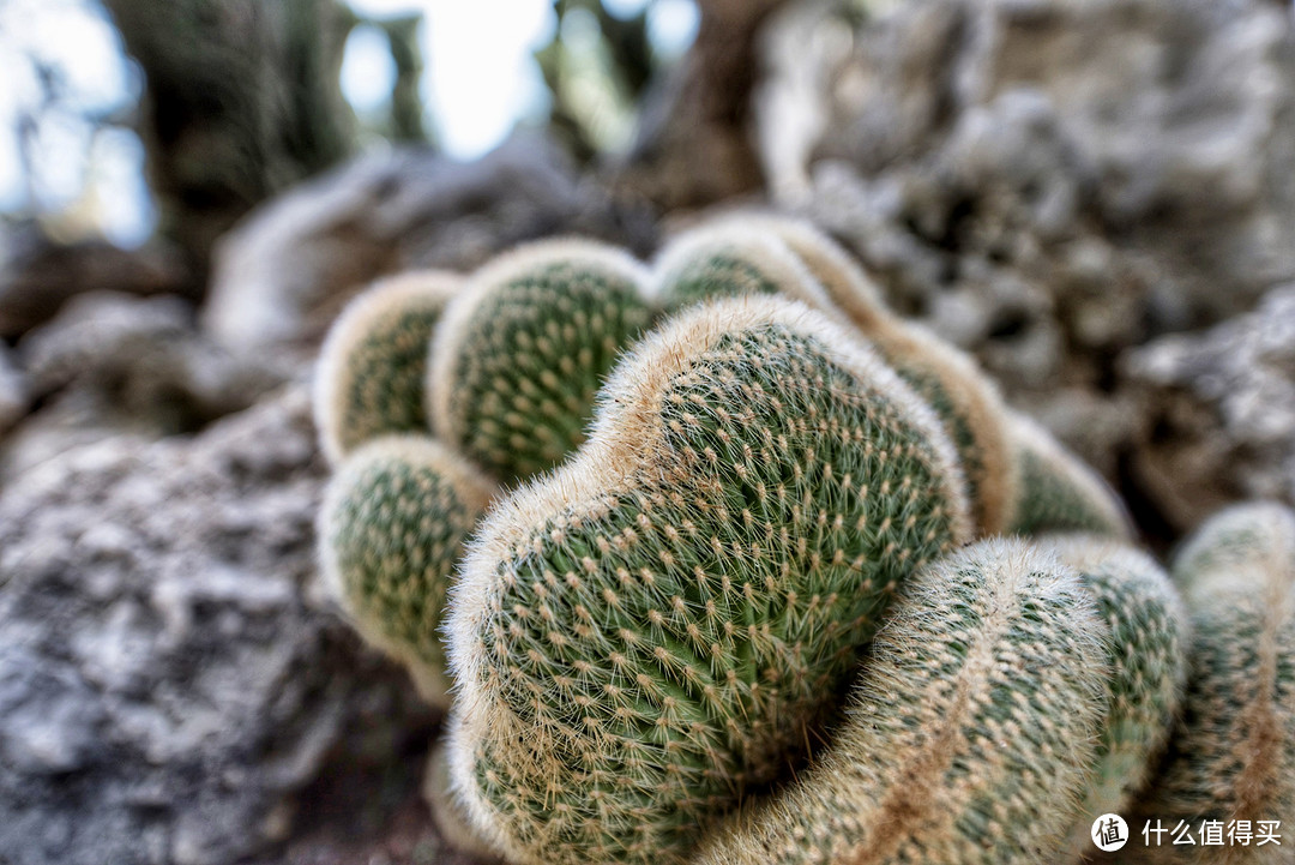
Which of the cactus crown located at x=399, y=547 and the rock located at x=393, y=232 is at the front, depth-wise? the cactus crown
